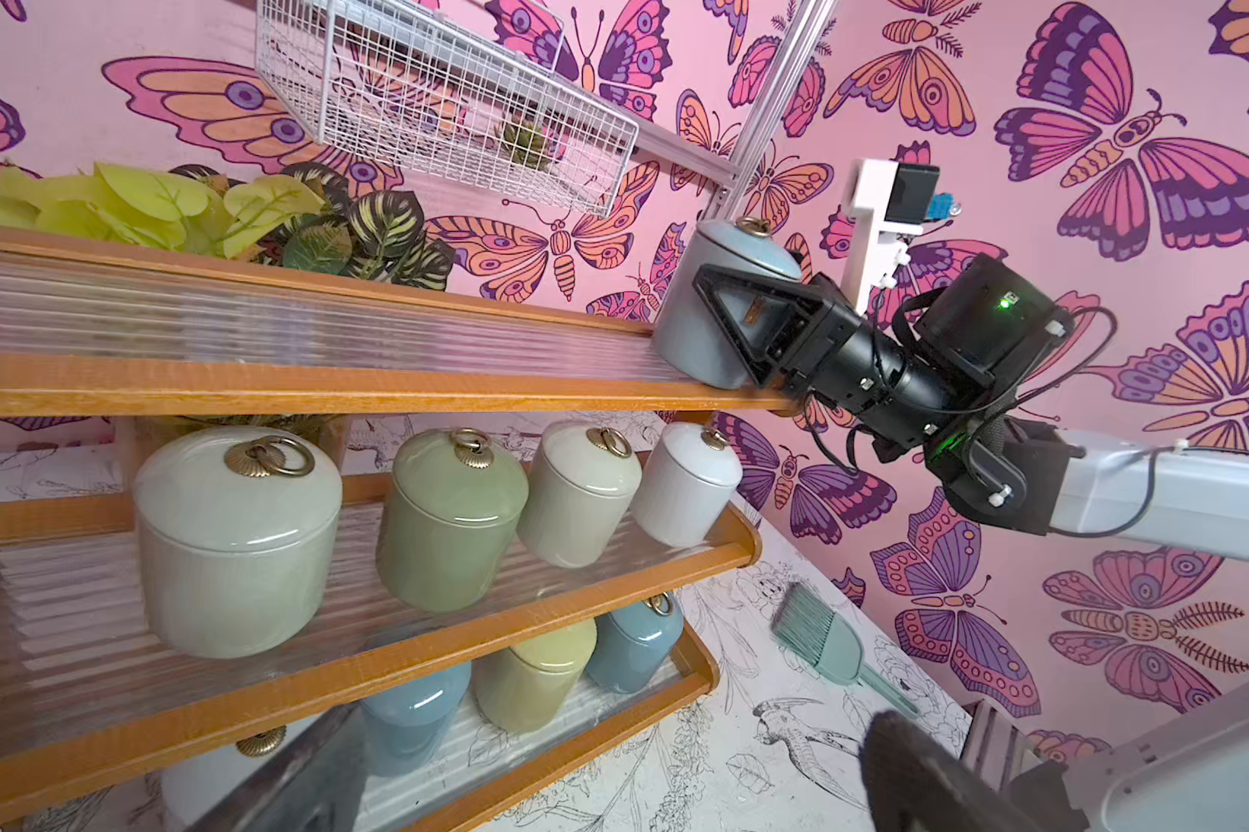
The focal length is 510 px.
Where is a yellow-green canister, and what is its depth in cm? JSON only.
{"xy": [528, 676], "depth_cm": 37.1}
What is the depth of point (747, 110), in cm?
79.2
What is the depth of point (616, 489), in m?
0.332
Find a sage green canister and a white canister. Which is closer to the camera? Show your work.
Sage green canister: pixel (457, 489), depth ≈ 26.6 cm
White canister: pixel (696, 470), depth ≈ 39.4 cm
Comparison: 26.6 < 39.4
Closer to the camera: sage green canister
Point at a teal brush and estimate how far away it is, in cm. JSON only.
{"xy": [812, 629], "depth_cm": 65.4}
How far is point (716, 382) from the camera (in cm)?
35.8
